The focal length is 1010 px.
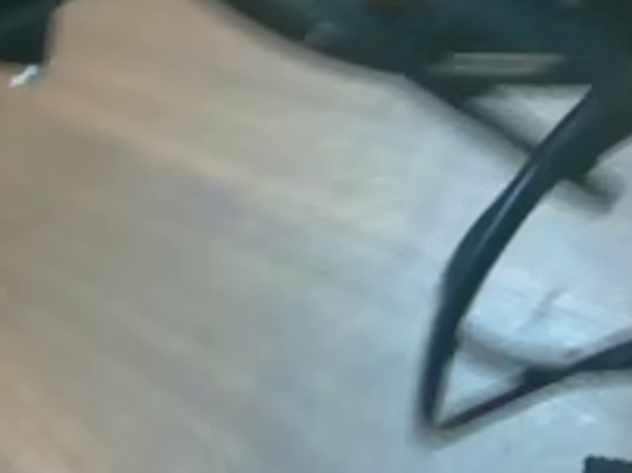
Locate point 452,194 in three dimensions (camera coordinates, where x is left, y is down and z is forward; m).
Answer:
(-0.046, -0.015, 0.360)

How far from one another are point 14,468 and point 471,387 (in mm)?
222

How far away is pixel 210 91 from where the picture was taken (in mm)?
473

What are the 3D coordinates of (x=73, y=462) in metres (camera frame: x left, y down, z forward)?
(0.101, 0.093, 0.418)

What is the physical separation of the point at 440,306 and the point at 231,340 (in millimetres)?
92

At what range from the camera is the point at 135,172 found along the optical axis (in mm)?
483

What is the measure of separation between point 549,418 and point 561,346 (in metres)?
0.022

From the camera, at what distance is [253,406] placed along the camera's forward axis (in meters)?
0.373

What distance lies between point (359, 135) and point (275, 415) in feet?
0.371

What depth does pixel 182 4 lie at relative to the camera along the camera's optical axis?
20.61 inches

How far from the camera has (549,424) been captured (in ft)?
0.996

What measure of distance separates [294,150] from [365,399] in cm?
11.9

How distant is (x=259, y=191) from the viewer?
423 millimetres

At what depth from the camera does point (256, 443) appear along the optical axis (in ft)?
1.196

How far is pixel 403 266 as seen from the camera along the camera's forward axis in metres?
0.360

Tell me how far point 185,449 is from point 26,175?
0.226m

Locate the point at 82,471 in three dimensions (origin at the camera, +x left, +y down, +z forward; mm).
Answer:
(96, 95, 414)

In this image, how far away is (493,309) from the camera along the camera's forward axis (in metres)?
0.331
